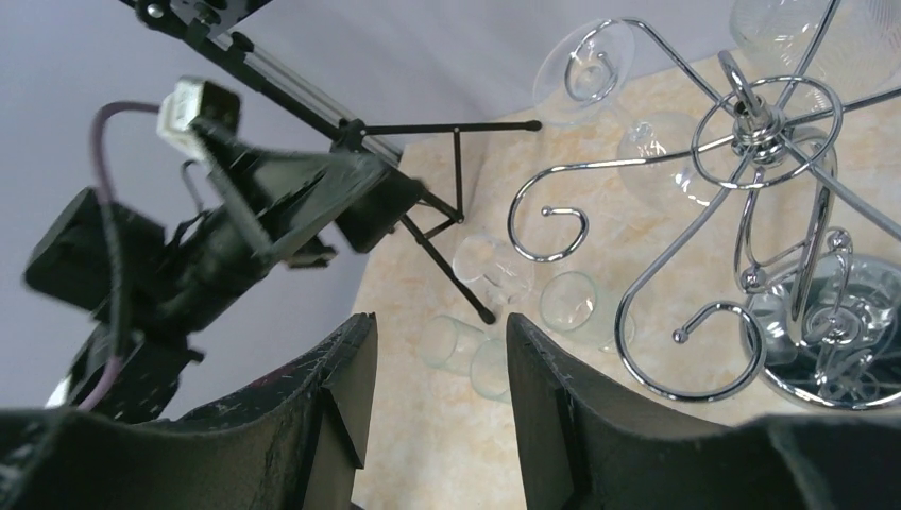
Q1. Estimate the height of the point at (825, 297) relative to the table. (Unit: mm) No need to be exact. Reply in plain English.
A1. It's 24mm up.

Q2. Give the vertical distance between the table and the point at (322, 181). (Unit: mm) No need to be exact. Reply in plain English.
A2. Its height is 413mm.

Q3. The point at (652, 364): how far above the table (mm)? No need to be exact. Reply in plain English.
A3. Its height is 0mm.

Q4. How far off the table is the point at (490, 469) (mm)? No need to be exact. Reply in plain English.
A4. It's 0mm up.

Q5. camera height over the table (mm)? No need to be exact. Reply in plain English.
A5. It's 523mm up.

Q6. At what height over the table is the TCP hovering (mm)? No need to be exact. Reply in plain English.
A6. The drop is 420mm.

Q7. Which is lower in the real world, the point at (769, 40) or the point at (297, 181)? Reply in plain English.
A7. It's the point at (769, 40).

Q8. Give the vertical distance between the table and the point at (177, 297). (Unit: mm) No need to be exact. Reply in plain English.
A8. Its height is 428mm.

